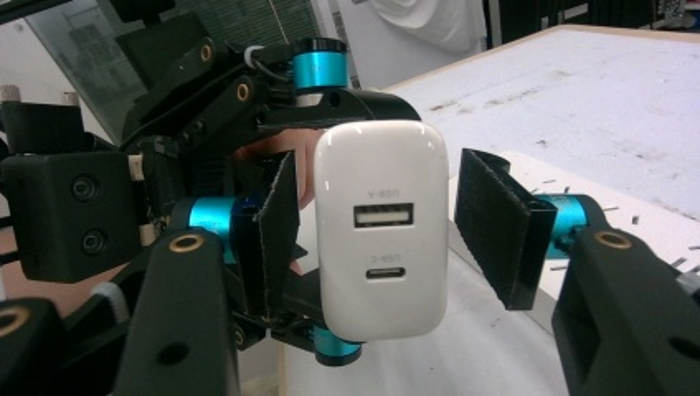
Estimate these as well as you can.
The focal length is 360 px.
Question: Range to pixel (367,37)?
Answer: 180.3 centimeters

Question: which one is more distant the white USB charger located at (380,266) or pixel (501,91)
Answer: Pixel (501,91)

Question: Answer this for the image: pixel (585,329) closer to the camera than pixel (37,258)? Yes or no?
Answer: Yes

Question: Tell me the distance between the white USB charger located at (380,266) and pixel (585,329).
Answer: 3.8 centimeters

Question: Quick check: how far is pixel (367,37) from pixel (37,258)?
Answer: 189.2 centimeters

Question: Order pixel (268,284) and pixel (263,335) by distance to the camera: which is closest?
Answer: Pixel (268,284)

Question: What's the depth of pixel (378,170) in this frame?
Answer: 7.0 centimeters

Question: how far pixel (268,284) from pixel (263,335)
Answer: 6.6 centimeters

